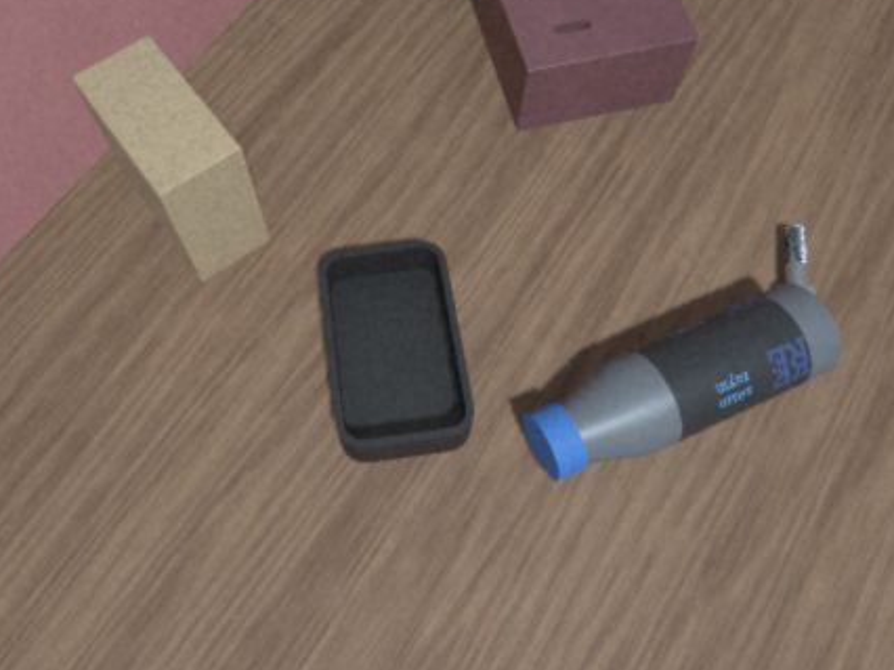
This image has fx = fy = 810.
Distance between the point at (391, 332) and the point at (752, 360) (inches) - 6 inches
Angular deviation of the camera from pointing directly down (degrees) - 24°
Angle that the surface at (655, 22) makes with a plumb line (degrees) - 90°
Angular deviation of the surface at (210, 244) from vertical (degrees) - 0°
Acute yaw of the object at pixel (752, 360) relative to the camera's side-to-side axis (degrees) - 26°
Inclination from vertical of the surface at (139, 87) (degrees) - 90°
